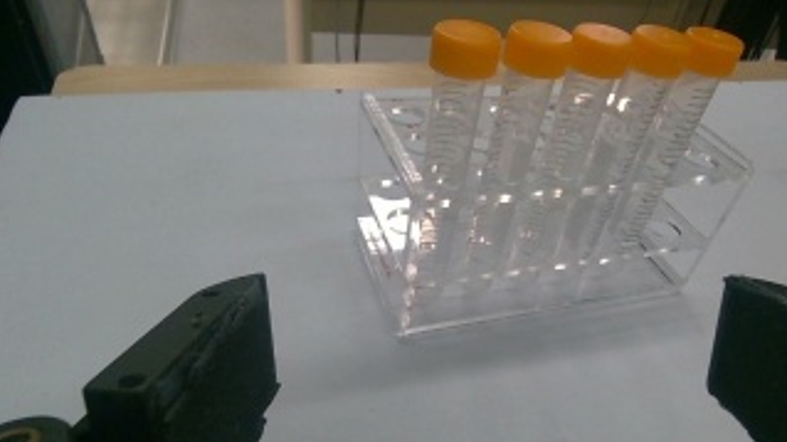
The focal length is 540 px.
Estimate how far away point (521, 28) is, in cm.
16.5
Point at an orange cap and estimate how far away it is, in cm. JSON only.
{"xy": [467, 40], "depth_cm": 15.4}
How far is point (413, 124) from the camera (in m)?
0.220
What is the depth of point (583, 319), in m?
0.253
